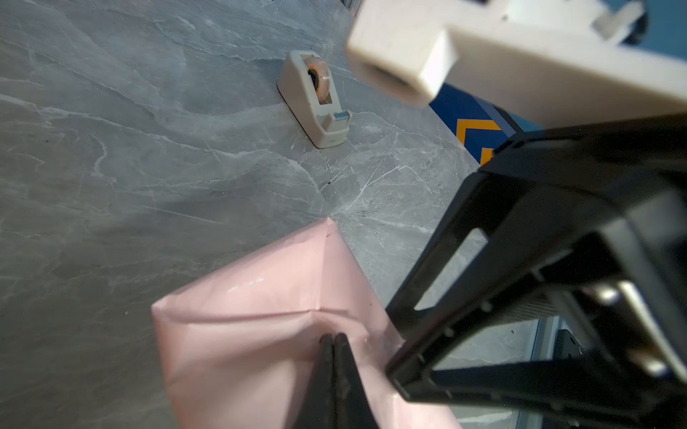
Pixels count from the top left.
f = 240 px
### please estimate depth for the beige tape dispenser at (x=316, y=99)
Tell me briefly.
12.2 inches or so.

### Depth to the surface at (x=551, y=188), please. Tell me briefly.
Estimated at 2.6 inches.

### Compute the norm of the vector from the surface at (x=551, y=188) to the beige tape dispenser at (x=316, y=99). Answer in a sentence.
I'd say 11.3 inches.

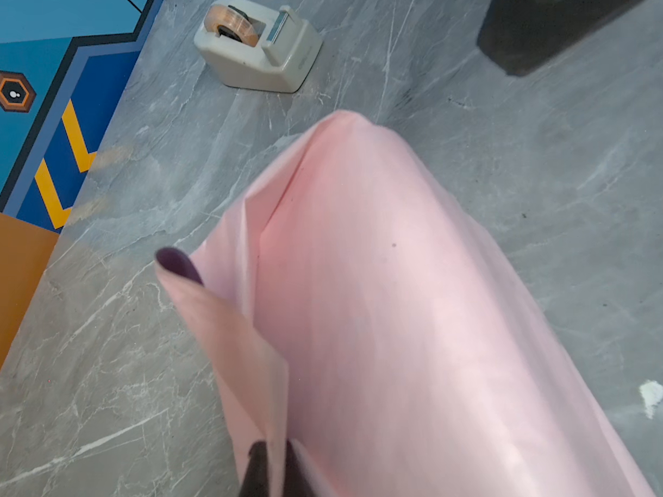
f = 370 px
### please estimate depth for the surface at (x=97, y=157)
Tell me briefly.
18.3 inches or so.

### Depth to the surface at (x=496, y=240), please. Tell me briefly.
Estimated at 8.5 inches.

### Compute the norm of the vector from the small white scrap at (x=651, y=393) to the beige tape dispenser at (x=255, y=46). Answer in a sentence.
I'd say 12.9 inches.

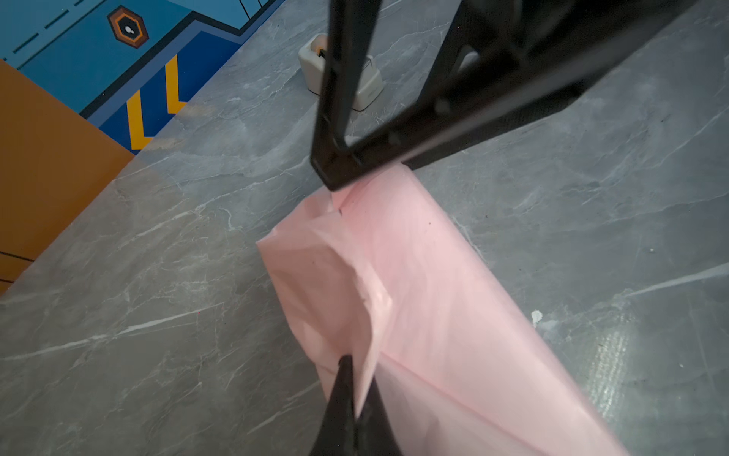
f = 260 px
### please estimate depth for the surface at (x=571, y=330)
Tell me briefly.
7.6 inches or so.

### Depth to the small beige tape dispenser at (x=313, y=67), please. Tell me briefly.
Estimated at 13.4 inches.

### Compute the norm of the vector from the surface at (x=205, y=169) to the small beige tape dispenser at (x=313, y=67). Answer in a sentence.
I'd say 8.0 inches.

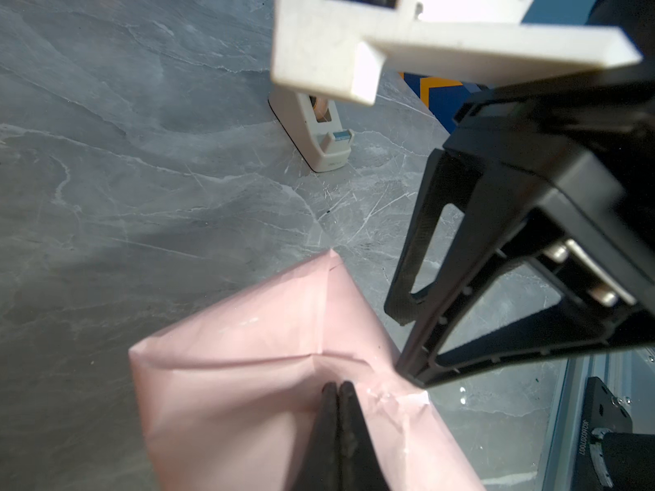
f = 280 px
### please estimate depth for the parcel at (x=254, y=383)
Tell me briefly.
3.5 inches or so.

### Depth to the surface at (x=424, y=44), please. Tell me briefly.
Estimated at 2.6 inches.

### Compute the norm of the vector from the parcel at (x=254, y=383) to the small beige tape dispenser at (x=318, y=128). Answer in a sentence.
I'd say 10.9 inches.

